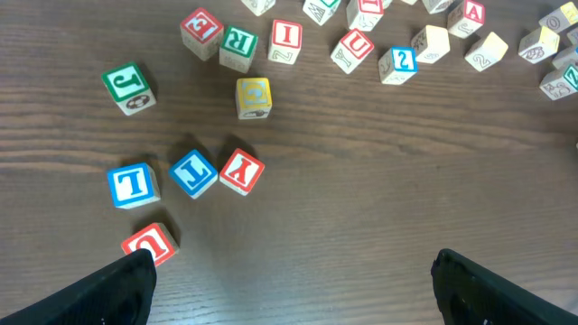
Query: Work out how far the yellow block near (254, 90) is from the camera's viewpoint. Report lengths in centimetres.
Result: 28
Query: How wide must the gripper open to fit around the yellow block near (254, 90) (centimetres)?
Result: 3
